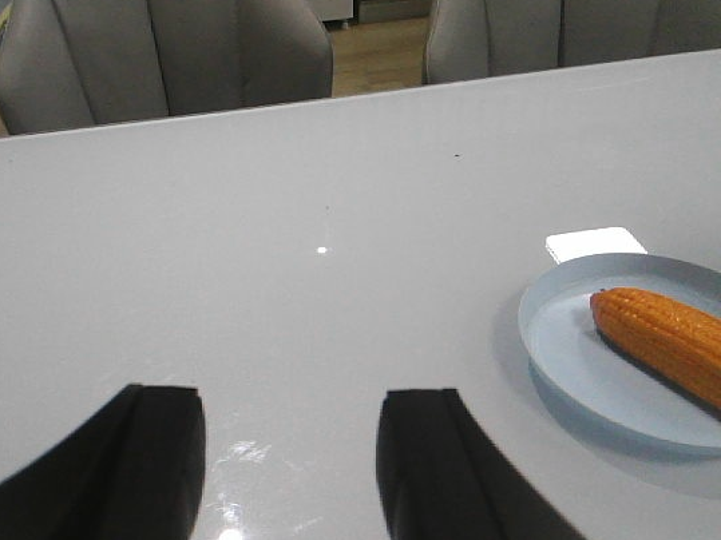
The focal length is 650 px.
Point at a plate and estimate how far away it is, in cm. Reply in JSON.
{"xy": [567, 358], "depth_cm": 45.8}
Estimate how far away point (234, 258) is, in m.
0.581
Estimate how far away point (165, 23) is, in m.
1.028
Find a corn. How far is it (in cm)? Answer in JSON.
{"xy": [661, 341], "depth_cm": 42.6}
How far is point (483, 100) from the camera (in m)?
0.793
